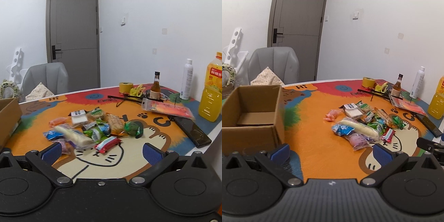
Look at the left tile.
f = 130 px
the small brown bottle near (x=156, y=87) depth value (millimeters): 567
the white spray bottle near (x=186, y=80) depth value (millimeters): 578
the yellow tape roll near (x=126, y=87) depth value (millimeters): 679
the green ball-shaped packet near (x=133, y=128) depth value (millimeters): 349
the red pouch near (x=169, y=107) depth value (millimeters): 483
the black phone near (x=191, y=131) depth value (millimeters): 343
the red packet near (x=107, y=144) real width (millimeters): 28
